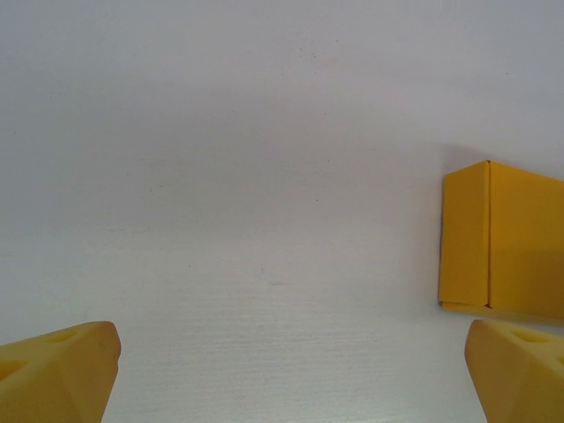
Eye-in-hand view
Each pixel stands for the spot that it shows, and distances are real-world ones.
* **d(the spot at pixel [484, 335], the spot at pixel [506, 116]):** 306 mm.
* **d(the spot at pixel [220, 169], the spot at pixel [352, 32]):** 165 mm.
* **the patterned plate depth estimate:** Patterned plate not found.
